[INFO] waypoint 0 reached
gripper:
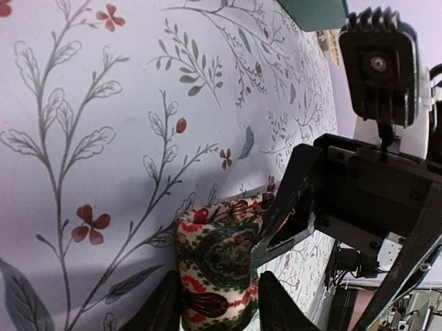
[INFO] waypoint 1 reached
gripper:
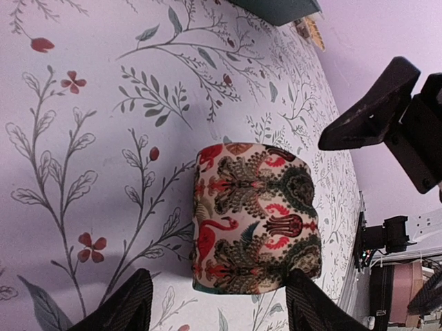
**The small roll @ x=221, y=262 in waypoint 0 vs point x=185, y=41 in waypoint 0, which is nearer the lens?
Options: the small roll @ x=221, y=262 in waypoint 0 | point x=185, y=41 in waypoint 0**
the small roll @ x=221, y=262 in waypoint 0

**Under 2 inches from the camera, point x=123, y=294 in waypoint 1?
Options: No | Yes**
No

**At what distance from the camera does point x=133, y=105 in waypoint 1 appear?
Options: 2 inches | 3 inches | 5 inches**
5 inches

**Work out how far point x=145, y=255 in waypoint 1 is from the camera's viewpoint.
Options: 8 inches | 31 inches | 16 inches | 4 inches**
4 inches

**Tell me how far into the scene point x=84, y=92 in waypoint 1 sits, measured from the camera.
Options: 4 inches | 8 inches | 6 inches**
4 inches

